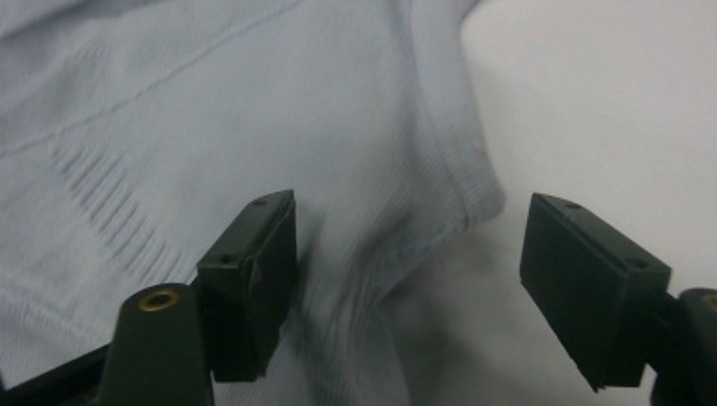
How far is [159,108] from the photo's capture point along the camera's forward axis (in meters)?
0.180

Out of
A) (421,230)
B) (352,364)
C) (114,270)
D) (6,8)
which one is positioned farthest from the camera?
(6,8)

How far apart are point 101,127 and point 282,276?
0.140 meters

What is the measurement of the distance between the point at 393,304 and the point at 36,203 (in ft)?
0.496

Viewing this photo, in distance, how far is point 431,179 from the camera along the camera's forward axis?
124 mm

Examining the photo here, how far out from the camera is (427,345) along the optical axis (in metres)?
0.128

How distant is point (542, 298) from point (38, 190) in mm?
193

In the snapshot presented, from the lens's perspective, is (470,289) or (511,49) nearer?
(470,289)

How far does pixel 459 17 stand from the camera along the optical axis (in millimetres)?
183

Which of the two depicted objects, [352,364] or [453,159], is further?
[453,159]

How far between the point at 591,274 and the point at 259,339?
0.208ft

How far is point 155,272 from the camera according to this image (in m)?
0.137

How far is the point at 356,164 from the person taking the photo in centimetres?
13.4

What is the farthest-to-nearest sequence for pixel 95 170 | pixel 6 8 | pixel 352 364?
pixel 6 8
pixel 95 170
pixel 352 364

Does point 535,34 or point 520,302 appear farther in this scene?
point 535,34

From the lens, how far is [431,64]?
0.512 ft

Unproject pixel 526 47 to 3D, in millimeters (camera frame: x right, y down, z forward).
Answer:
(75, -70, 179)

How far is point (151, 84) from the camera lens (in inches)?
7.27

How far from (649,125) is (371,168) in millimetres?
116

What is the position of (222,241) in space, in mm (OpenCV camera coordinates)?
(-26, 7, 78)

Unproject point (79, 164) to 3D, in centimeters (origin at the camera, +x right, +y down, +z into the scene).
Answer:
(-11.8, -1.6, 17.3)

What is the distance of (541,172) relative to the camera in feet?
0.494

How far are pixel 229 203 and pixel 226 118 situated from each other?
0.141 feet
